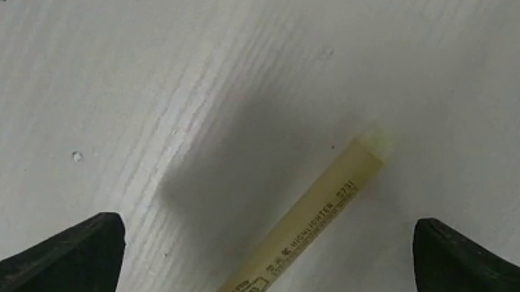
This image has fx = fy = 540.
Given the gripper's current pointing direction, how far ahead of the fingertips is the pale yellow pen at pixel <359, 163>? 15 mm
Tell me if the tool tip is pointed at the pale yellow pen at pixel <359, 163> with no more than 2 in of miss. Yes
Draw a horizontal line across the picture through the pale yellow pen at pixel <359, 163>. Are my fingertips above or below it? Below
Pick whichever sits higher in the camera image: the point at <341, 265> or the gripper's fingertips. The gripper's fingertips
